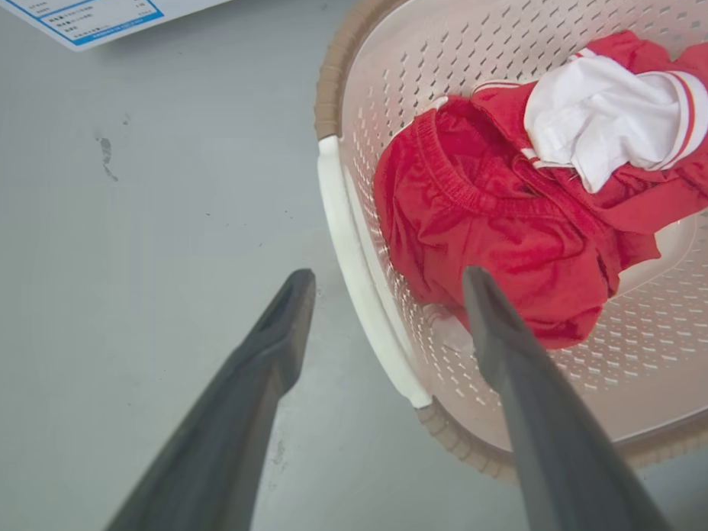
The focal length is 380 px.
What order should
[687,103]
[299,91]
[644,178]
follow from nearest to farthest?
[687,103], [644,178], [299,91]

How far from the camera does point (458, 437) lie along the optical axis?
0.152 metres

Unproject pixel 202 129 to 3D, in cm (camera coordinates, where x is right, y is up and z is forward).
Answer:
(-13.1, 11.9, 33.8)

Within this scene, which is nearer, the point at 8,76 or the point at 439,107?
the point at 439,107

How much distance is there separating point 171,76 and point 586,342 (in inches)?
15.62

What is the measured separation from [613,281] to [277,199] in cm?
28.1

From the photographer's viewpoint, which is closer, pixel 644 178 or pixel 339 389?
pixel 644 178

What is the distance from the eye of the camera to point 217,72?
13.08 inches

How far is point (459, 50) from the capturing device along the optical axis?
0.224 m

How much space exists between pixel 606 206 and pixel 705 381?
12.9 cm

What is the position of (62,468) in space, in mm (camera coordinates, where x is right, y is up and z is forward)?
(-277, -193, 379)

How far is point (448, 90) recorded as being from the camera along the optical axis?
0.265 m

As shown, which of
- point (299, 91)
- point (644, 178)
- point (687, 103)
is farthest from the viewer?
point (299, 91)

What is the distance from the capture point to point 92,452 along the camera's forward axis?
37.4cm

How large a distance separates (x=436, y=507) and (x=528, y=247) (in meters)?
0.252

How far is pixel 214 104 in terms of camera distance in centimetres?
33.5

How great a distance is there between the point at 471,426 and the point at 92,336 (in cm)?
35.2

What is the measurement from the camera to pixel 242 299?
344 millimetres

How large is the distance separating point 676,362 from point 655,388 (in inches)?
1.09

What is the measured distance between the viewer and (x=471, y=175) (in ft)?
0.893

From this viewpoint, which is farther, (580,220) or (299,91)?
(299,91)

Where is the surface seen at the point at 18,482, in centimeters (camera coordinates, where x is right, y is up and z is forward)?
(-32.5, -21.1, 38.6)

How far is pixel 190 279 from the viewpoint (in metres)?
0.350
